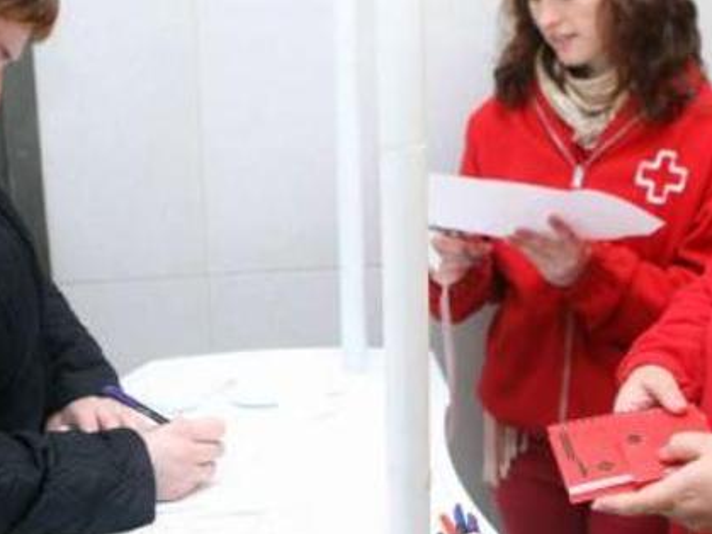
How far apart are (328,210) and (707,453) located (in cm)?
96

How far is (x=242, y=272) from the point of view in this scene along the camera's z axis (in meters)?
1.81

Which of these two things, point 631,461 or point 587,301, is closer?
point 631,461

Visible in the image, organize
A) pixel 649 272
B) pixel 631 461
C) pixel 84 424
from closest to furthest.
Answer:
1. pixel 631 461
2. pixel 84 424
3. pixel 649 272

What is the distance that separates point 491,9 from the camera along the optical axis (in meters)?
1.81

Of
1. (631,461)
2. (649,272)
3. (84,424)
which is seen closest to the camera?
(631,461)

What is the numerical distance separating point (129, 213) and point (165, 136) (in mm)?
132

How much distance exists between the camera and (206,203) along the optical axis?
5.81ft

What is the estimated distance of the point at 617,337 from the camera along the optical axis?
1552 millimetres

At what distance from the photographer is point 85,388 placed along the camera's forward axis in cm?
125

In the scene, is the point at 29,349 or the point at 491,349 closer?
the point at 29,349

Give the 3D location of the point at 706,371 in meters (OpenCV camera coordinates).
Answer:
(0.38, 0.11, 1.19)

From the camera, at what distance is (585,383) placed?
1598 millimetres

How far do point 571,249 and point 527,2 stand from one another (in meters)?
0.42

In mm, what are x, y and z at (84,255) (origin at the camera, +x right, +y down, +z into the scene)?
(-421, -17, 1758)

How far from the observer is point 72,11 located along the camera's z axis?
65.7 inches

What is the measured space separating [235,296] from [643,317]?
0.67 metres

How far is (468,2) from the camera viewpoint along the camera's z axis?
1.80 meters

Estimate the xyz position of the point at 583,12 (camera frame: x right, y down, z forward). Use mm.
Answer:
(316, -352, 1539)

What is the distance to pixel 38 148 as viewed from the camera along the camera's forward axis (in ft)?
5.61

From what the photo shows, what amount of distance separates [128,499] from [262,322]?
859mm

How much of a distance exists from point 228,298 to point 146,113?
321 millimetres

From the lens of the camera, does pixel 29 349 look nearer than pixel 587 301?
Yes
